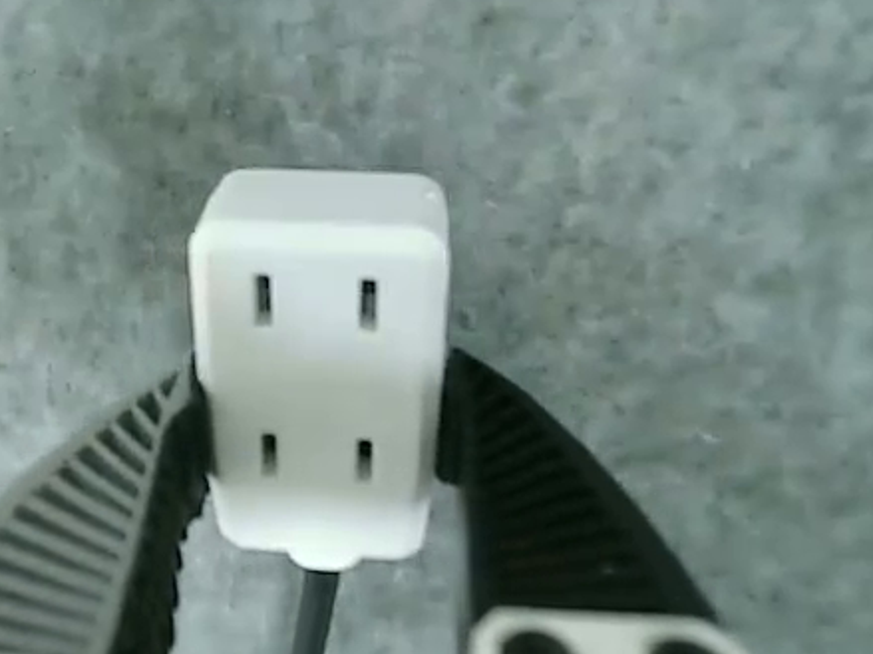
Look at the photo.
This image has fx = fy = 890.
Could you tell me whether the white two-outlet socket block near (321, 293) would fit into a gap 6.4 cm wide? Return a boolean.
True
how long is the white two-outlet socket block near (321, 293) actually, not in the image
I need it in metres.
I'd put the white two-outlet socket block near (321, 293) at 0.055 m.
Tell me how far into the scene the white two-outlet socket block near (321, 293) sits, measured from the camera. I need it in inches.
4.3 in or so.
